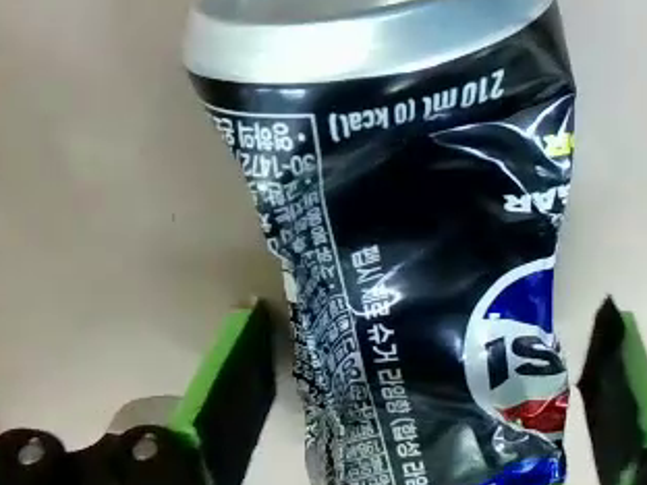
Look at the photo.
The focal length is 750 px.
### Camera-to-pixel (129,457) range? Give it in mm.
102 mm

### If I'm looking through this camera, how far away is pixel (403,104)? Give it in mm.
93 mm

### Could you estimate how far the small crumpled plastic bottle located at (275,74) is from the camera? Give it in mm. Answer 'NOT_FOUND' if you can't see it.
NOT_FOUND

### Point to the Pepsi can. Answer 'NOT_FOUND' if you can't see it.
(403,249)

